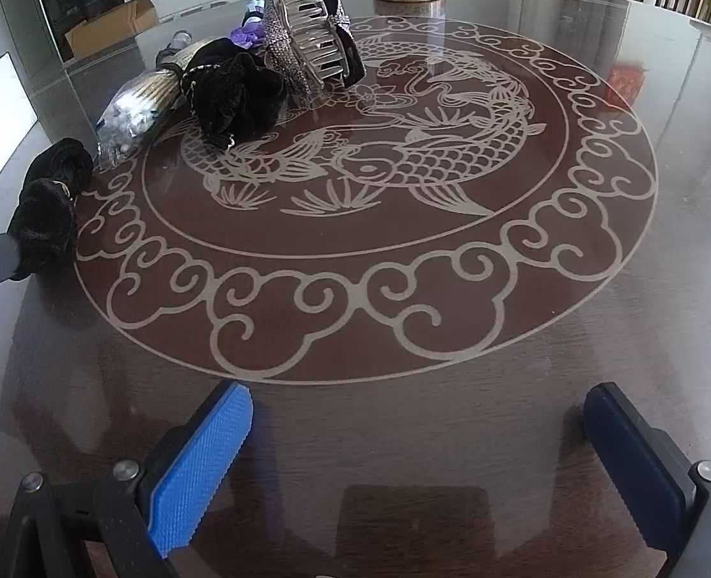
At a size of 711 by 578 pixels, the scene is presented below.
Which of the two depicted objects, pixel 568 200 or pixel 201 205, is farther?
pixel 201 205

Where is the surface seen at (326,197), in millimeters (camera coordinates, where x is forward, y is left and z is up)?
(171, 13, 40)

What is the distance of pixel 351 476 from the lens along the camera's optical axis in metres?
0.11

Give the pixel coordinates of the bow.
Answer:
(51, 203)

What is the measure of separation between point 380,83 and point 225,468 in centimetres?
22.7

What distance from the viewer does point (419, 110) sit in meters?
0.20

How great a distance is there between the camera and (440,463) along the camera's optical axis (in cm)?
10.5

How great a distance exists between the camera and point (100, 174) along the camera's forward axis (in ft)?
0.71

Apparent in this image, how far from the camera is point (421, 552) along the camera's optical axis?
9.1cm

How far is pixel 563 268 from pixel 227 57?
22.1 cm

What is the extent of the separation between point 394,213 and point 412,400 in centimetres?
7.8

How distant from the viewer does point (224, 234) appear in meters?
0.17

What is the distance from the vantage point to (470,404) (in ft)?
0.37

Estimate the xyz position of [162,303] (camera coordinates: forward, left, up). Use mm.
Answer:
(150, 81, -7)

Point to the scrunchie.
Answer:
(236, 96)

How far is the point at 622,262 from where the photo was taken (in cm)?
13.3

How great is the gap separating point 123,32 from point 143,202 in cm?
291.2

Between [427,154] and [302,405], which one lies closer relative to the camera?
[302,405]

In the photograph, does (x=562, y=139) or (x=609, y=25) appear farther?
(x=609, y=25)
